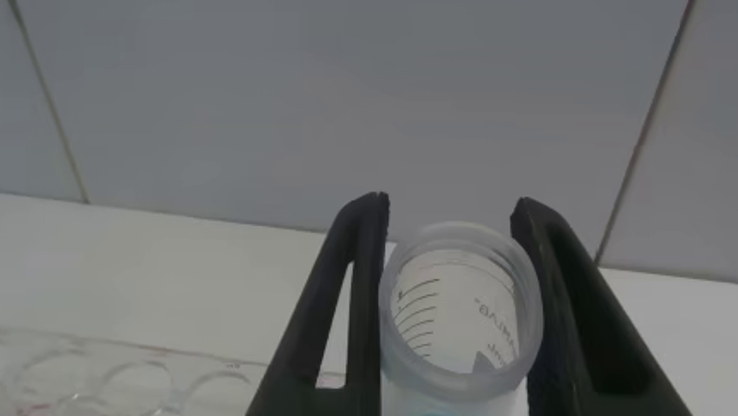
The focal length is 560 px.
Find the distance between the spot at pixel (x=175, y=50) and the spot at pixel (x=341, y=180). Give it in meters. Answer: 0.134 meters
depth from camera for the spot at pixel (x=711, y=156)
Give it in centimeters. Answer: 33.6 centimeters
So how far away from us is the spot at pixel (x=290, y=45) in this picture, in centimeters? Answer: 34.8 centimeters
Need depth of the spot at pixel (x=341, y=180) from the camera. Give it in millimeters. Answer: 396 millimeters
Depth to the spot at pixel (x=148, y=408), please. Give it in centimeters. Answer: 23.5 centimeters
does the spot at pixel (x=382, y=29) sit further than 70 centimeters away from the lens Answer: No
